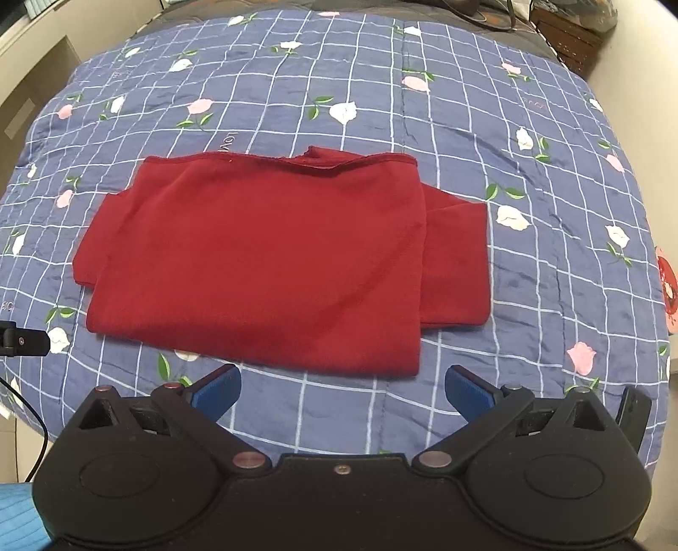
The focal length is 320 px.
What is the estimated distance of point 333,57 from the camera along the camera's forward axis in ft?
1.570

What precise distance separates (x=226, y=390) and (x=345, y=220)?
0.282m

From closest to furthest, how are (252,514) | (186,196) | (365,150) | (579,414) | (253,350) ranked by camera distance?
(252,514), (579,414), (253,350), (186,196), (365,150)

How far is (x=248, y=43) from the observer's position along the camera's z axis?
0.506m

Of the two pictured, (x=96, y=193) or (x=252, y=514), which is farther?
(x=96, y=193)

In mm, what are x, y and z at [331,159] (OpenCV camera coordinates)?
(-15, -170, 380)

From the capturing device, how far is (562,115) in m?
0.452

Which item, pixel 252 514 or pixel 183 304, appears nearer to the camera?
pixel 252 514

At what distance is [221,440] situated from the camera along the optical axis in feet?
0.204

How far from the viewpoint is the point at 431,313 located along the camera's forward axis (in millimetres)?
318

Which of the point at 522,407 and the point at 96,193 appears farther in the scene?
the point at 96,193

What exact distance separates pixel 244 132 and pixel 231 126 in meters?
0.031

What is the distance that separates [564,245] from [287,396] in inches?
16.28

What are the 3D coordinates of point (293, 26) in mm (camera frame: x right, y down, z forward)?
(-113, -605, 526)

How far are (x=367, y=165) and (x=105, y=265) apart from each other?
14.17 inches

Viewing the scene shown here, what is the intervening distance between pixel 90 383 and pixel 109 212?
0.243m

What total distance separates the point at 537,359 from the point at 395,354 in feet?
0.603

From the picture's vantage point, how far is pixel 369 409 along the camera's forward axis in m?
0.309

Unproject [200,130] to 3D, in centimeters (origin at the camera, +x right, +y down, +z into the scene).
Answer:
(-23.6, -27.0, 44.0)

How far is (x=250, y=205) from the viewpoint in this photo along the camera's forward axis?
36.6 centimetres

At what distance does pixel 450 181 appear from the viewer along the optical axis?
0.396 metres

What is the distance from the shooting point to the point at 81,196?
40.5 centimetres

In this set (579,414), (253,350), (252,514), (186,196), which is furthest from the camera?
(186,196)
